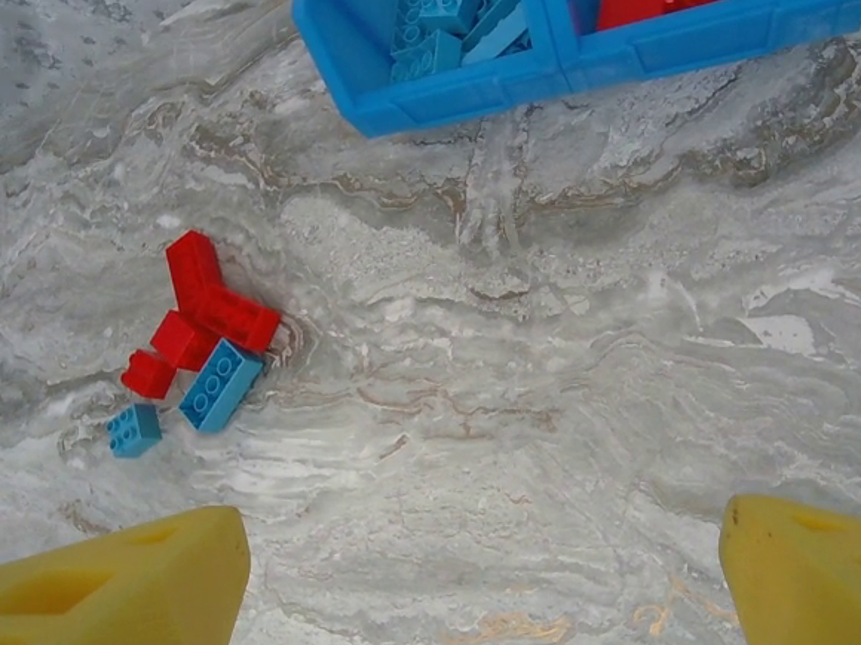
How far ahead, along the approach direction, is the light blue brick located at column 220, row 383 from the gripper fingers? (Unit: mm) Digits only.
291
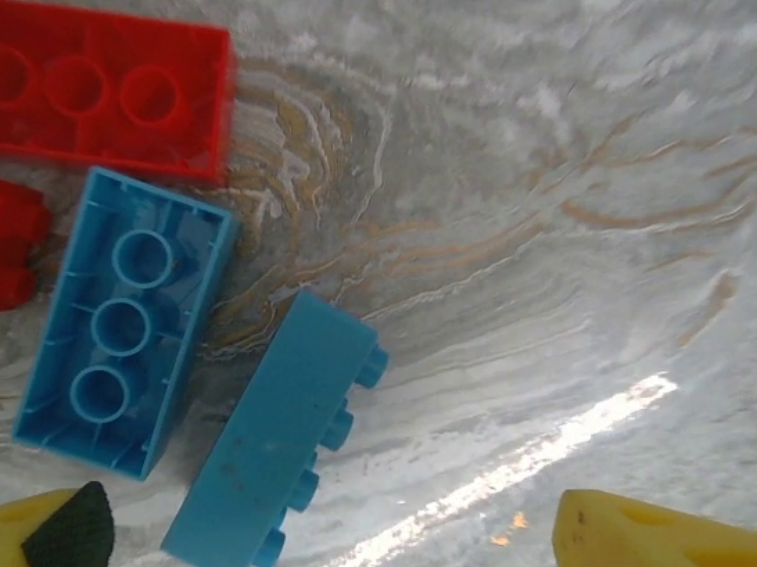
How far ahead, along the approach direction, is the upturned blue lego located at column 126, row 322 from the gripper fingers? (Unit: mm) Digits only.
44
